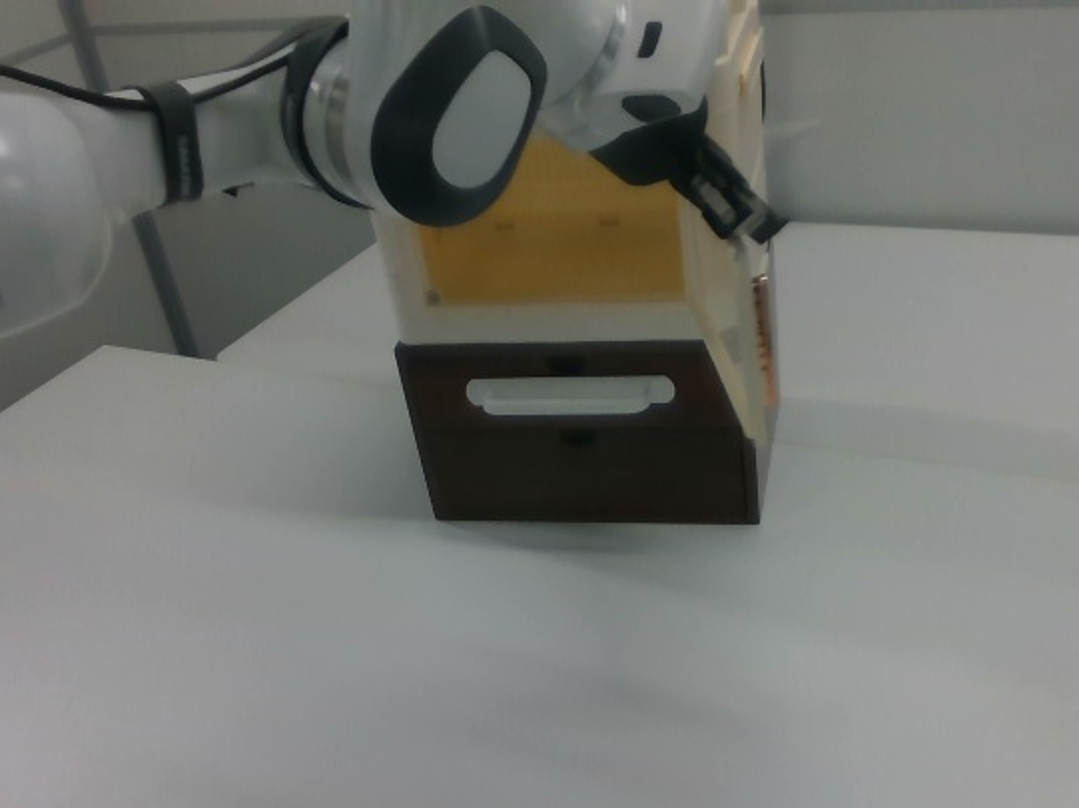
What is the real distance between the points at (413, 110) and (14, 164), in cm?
19.2
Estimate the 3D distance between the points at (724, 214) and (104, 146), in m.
0.365
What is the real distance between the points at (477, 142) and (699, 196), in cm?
18.7
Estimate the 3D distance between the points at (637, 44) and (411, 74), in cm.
14.5
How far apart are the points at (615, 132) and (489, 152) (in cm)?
10.0
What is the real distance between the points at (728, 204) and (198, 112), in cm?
31.9
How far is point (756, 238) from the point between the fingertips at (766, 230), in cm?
1.2
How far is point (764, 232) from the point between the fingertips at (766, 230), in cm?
1.6
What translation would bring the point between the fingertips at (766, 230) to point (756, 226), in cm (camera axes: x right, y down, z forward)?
-1.1, 0.2, -2.5
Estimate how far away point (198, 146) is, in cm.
65.9
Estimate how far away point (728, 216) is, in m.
0.760
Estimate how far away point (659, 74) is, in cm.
66.0
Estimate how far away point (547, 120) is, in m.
0.698
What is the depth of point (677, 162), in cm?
74.2
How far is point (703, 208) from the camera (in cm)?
80.3
